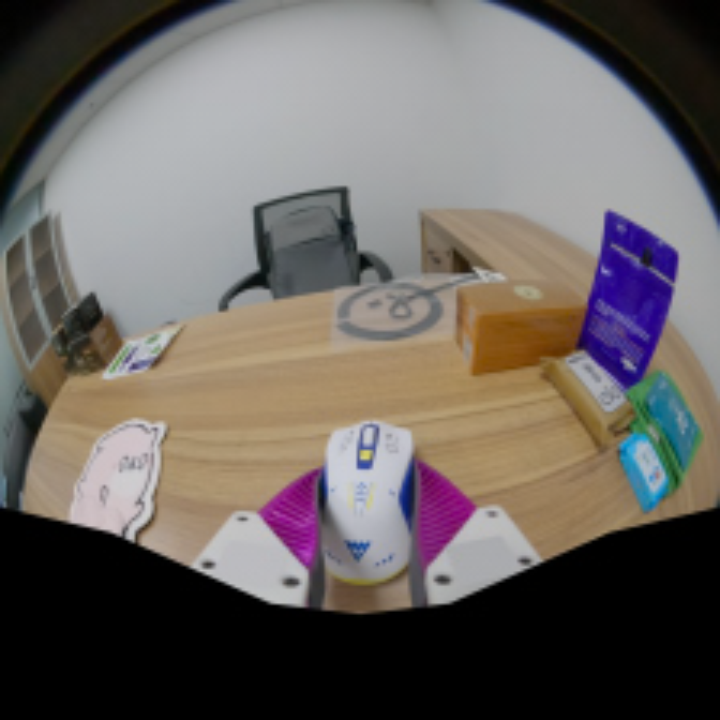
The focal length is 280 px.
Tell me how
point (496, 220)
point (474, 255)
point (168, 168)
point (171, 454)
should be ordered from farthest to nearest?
point (168, 168) > point (496, 220) > point (474, 255) > point (171, 454)

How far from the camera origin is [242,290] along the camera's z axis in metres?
1.011

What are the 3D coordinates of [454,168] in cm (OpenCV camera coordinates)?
(50.6, -102.4, 118.9)

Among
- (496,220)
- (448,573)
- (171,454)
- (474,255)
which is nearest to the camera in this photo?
(448,573)

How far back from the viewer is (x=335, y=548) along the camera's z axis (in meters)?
0.124

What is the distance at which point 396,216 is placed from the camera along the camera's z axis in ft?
4.524

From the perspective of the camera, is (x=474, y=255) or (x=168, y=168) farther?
(x=168, y=168)

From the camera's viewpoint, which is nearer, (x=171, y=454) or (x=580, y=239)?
(x=171, y=454)

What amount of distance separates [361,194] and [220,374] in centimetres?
131.6

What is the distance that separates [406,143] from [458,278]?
1.173m

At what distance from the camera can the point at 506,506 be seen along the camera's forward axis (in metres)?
0.171

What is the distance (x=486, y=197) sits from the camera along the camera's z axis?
4.183ft

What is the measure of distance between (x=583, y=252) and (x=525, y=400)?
705mm

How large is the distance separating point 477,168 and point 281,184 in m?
1.069

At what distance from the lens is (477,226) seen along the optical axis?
2.600ft

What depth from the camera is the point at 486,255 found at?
563 mm

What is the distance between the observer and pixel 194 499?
0.671 ft

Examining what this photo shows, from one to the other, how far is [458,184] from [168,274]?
6.095ft

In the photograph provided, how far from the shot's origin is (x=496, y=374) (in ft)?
0.923

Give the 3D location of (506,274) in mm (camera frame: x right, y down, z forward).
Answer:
(280, -162, 472)

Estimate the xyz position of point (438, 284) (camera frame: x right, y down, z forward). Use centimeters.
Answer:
(13.3, -12.8, 45.5)

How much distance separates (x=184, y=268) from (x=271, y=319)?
1508 mm

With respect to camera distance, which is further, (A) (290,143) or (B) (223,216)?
(B) (223,216)
